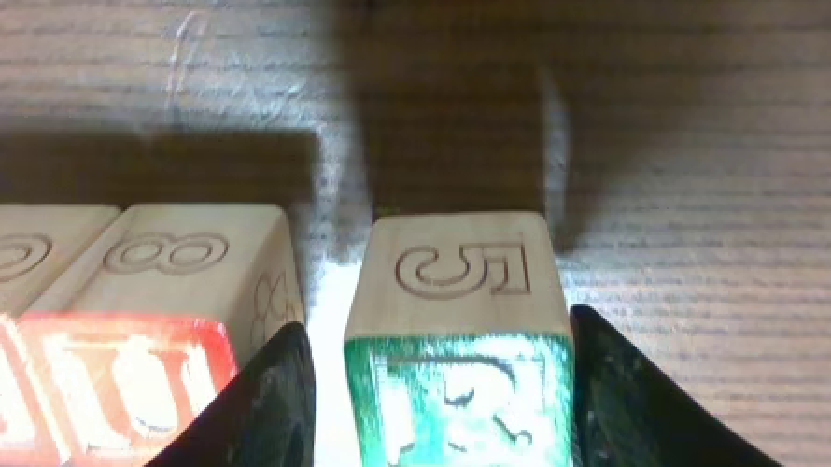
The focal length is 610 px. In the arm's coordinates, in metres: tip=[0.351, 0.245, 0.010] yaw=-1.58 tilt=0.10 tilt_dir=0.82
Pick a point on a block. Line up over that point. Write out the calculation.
Block: at (460, 352)
Where the gripper would land: (422, 369)
Gap right in the image ≈ 0.006 m
Gap up in the image ≈ 0.013 m
Image right, in the arm's axes = (cos(yaw), sin(yaw)) = (cos(-1.58), sin(-1.58)) = (-0.009, -1.000)
Image up, in the arm's axes = (-sin(yaw), cos(yaw)) = (1.000, -0.009)
Move = gap right × image right + gap up × image up = 0.006 × (-0.009, -1.000) + 0.013 × (1.000, -0.009) = (0.013, -0.006) m
Goal = tip + move = (0.351, 0.245) + (0.013, -0.006) = (0.364, 0.239) m
Distance to move = √(0.013² + (-0.006)²) = 0.014 m
Lined up already (within 0.02 m)? 0.014 < 0.02, so yes
